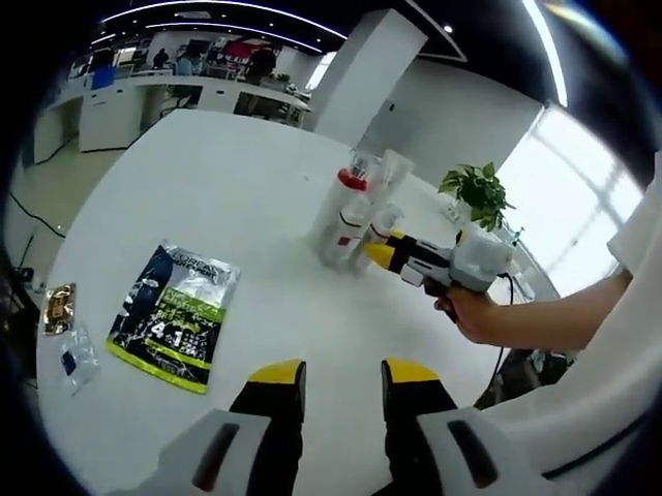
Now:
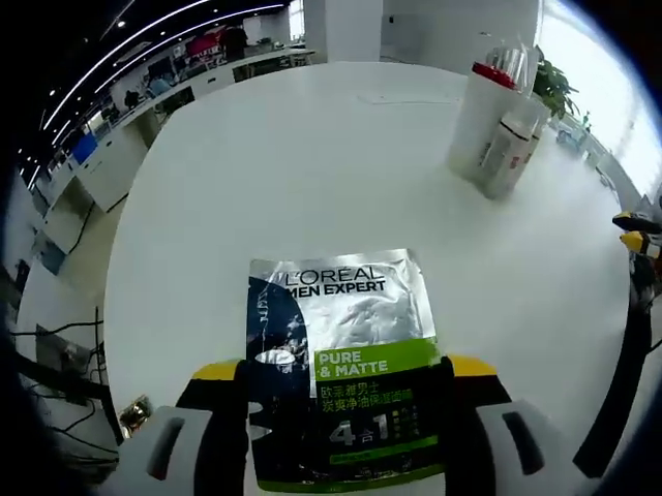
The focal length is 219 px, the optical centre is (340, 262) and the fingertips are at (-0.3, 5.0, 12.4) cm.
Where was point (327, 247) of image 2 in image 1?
[204, 251]
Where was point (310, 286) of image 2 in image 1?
[182, 262]
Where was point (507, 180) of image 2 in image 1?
[342, 255]
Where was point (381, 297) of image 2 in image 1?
[210, 280]
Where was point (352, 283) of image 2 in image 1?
[200, 269]
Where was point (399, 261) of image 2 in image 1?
[230, 272]
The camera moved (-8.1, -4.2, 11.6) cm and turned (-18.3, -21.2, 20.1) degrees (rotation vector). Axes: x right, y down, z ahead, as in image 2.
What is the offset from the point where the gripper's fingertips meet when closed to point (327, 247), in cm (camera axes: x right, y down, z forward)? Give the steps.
Same point in image 1: (204, 251)
Lens distortion: too large to triangulate
Depth by eye ~ 16.3 cm
Right of the camera = (x - centre x) * depth / focal length = (327 - 340) * 16.3 / 219 = -1.0 cm
Down from the camera = (y - centre y) * depth / focal length = (247 - 262) * 16.3 / 219 = -1.1 cm
From the fingertips = (right, down, depth) - fingertips = (-1.0, -1.1, 16.3) - (-0.3, 5.0, 12.4) = (-0.7, -6.1, 3.9) cm
Between the fingers? no
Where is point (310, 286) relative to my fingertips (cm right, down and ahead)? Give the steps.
Same point in image 1: (182, 262)
Lens distortion: too large to triangulate
Depth by eye ~ 14.6 cm
Right of the camera = (x - centre x) * depth / focal length = (310 - 340) * 14.6 / 219 = -2.0 cm
Down from the camera = (y - centre y) * depth / focal length = (286 - 262) * 14.6 / 219 = 1.6 cm
From the fingertips = (right, down, depth) - fingertips = (-2.0, 1.6, 14.6) - (-0.3, 5.0, 12.4) = (-1.7, -3.4, 2.2) cm
Between the fingers? no
